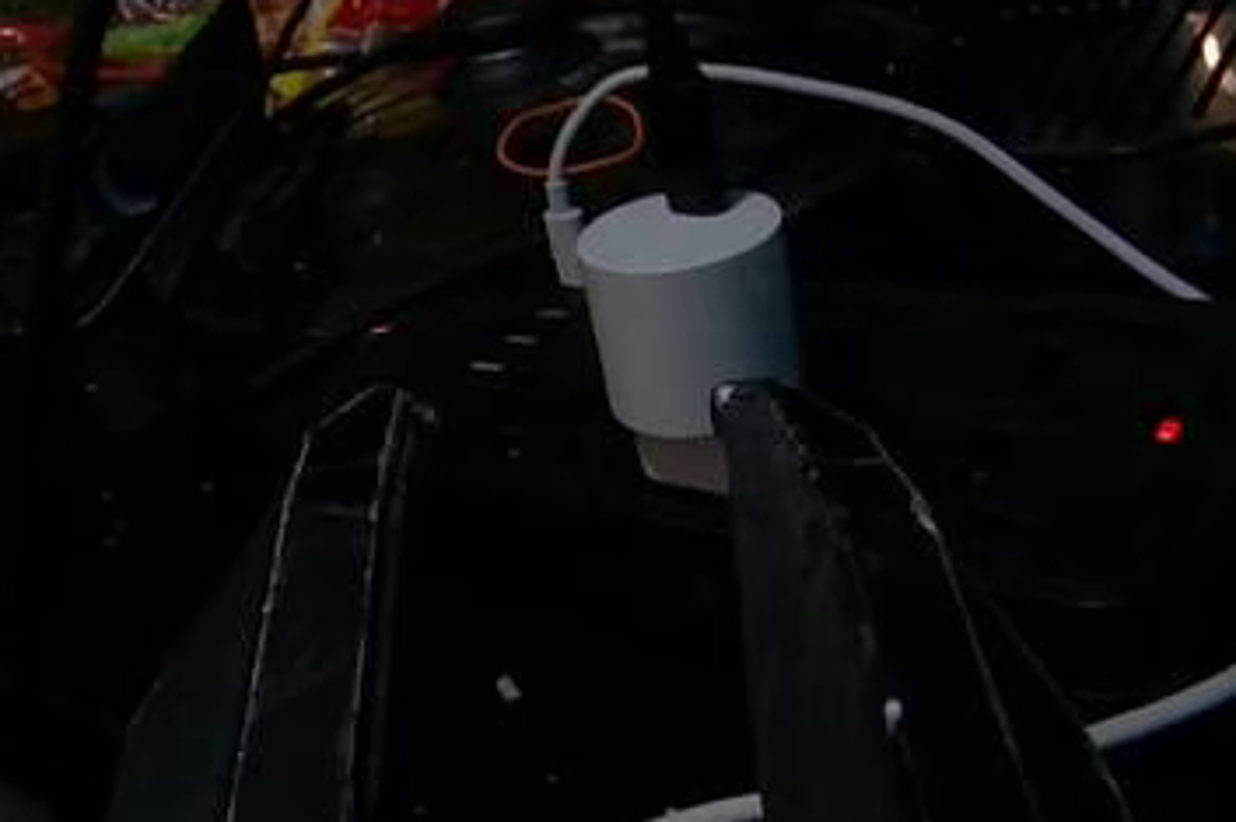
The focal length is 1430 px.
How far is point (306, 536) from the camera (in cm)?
8.5
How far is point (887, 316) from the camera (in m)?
0.274
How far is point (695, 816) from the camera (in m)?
0.199
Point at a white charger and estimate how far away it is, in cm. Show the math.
Pixel: (688, 323)
Edge pixels: (601, 353), (792, 331)
Span in the image = sqrt((792 - 601)^2 + (353 - 331)^2) = 192 px
True span ≈ 3.0 cm
Distance = focal length * true span / span in the image = 1430 * 3.0 / 192 = 22.3 cm
